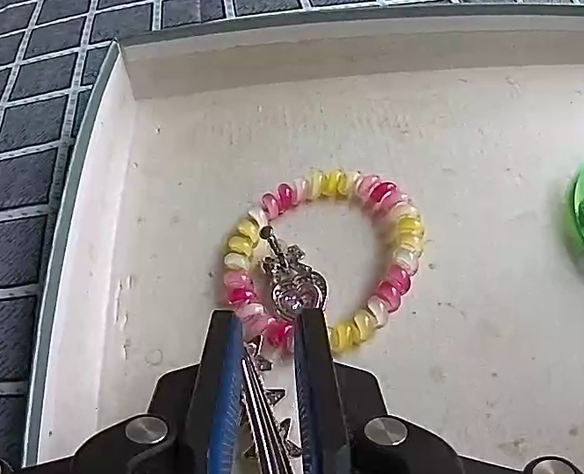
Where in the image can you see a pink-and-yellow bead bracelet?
(327, 254)

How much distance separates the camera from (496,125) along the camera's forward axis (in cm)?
21.5

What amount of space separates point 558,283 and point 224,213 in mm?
122

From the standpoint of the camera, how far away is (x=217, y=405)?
0.084 meters

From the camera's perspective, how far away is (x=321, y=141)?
214mm

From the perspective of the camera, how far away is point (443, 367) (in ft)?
0.515

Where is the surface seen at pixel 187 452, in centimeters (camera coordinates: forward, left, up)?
(7.4, 1.5, -3.2)

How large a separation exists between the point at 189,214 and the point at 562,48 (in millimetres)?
193

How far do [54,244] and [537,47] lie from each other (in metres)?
0.226

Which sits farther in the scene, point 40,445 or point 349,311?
point 349,311

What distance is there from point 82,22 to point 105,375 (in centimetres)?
22.5

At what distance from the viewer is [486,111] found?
0.723 ft

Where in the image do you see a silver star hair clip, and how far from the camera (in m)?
(270, 430), 0.144 m

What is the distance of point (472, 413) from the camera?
0.148m

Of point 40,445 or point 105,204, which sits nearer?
point 40,445

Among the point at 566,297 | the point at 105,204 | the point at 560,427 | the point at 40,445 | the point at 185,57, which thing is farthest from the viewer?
the point at 185,57

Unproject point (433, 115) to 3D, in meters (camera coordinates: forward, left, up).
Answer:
(0.220, -0.060, 0.051)

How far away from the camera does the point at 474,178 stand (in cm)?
19.8

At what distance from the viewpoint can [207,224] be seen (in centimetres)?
19.5

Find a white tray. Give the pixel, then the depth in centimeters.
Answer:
(90, 149), 18.4 centimeters
